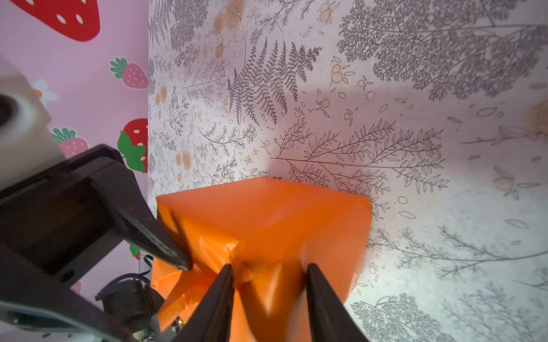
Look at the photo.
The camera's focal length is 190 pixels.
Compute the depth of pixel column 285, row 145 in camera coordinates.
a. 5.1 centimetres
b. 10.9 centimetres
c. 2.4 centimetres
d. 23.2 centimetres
d.

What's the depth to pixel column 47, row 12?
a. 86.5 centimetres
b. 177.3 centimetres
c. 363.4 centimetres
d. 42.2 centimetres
d.

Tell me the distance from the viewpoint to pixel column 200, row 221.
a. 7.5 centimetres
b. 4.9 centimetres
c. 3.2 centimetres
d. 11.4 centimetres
d.

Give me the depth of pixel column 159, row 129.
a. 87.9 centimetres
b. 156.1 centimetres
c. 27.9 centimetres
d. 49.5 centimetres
d.

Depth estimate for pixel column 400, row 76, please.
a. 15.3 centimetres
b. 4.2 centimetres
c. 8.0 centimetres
a.

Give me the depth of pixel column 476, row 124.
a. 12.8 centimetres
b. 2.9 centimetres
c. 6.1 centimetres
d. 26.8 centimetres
a.

